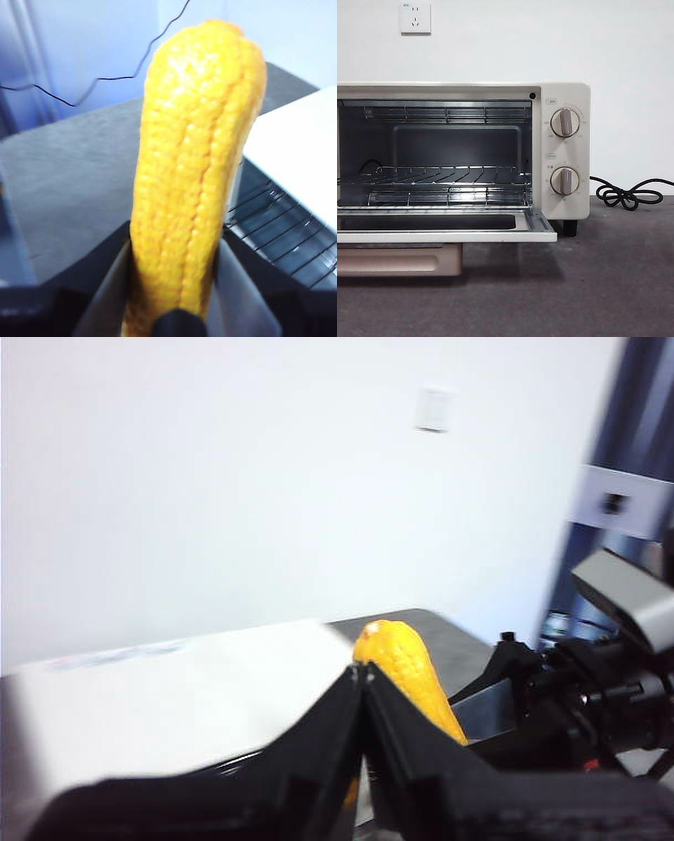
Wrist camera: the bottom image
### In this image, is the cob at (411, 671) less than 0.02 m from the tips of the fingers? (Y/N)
N

